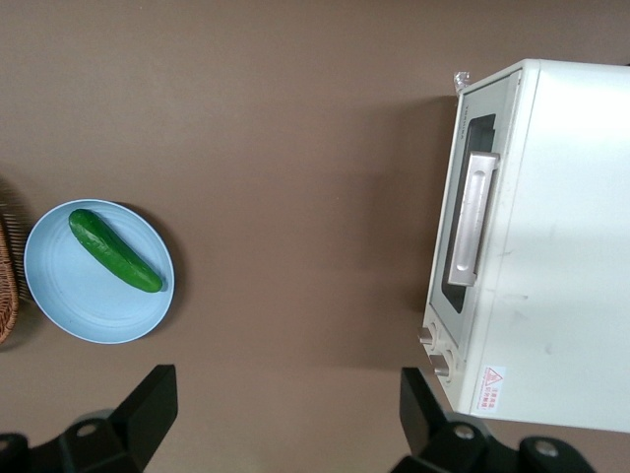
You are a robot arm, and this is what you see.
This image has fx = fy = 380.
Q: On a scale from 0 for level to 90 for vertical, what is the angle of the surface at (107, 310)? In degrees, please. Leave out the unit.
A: 3
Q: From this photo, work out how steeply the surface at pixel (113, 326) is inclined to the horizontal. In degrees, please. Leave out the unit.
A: 24
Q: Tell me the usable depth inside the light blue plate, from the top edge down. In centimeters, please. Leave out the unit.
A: 2
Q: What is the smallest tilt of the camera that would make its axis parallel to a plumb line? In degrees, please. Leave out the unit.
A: 13
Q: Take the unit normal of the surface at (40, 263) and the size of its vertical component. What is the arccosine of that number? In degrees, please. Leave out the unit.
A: 28
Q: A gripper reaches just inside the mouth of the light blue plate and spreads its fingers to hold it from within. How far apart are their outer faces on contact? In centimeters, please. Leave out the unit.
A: 21
